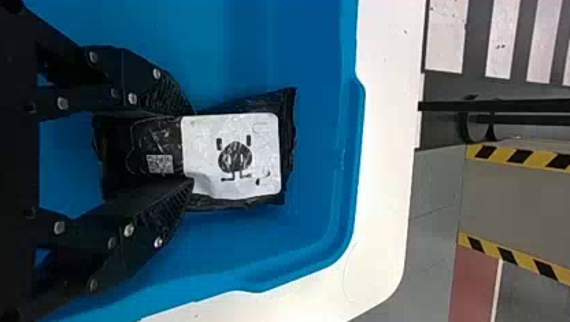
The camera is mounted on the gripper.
Tell me how far into the scene the point at (115, 233) sits, measured from the camera. [m]
0.120
Please identify which of the black package at (233, 156) and the point at (400, 132) is nearest the camera.
black package at (233, 156)
How far is the point at (374, 91) from me, looking through this camera in m?
0.302
